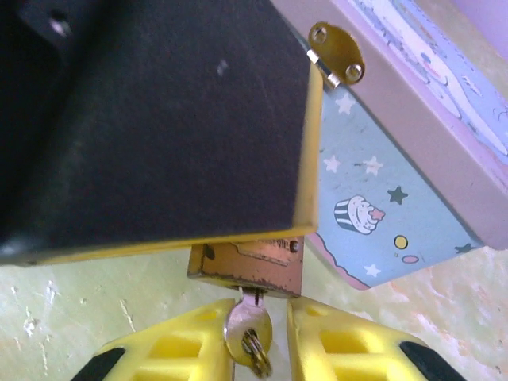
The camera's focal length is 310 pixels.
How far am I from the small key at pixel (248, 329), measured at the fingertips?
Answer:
About 2.3 cm from the small key at pixel (248, 329).
